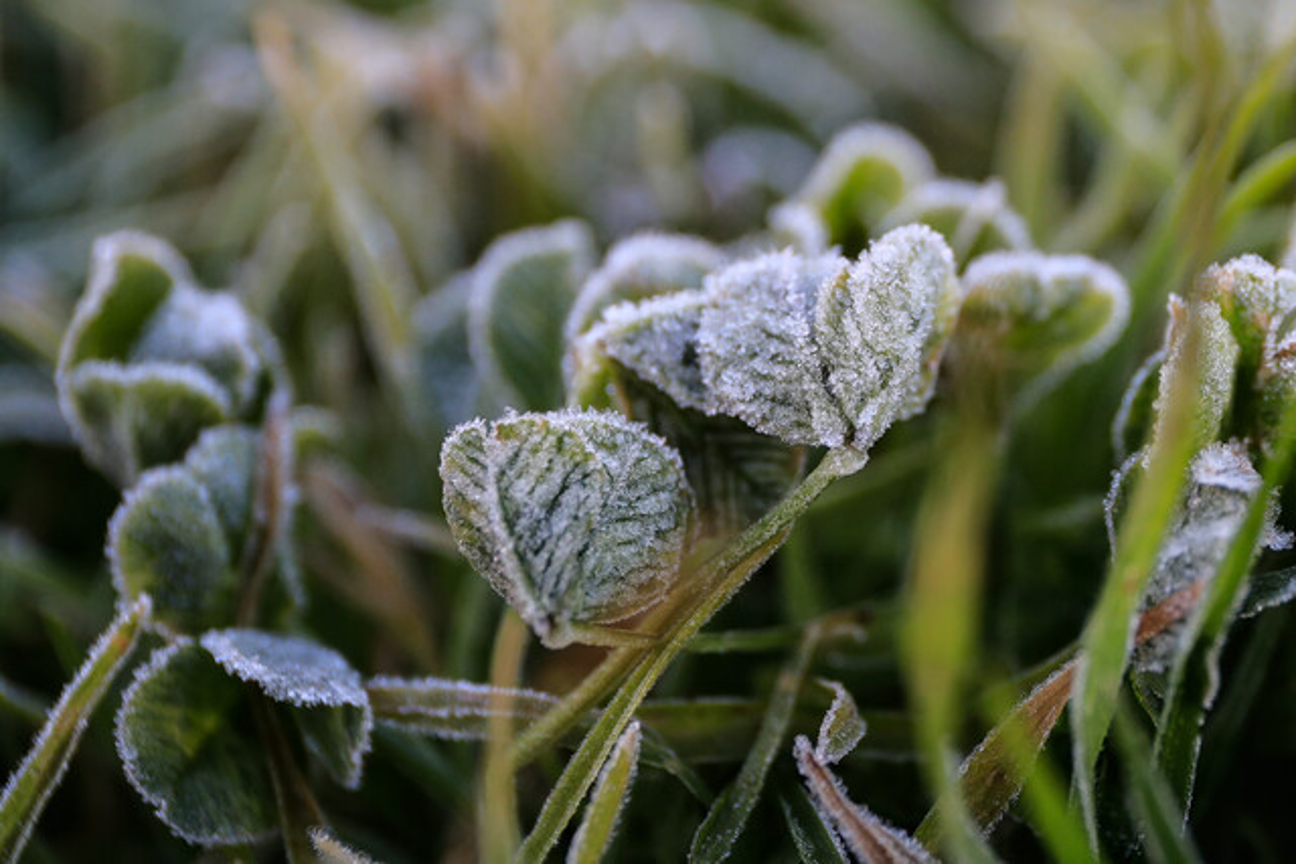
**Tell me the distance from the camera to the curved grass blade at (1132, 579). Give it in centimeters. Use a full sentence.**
The camera sees the curved grass blade at (1132, 579) at a depth of 9.5 cm.

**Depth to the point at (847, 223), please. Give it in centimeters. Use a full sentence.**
The depth at the point at (847, 223) is 13.3 cm.

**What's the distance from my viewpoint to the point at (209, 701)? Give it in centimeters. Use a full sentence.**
The camera is separated from the point at (209, 701) by 11.5 cm.

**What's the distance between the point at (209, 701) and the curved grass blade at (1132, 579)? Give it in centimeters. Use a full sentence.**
From the point at (209, 701) to the curved grass blade at (1132, 579) it is 5.7 cm.

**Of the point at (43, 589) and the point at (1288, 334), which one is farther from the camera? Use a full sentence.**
Comparing how far the point at (1288, 334) and the point at (43, 589) are from the camera, the farther is the point at (43, 589).

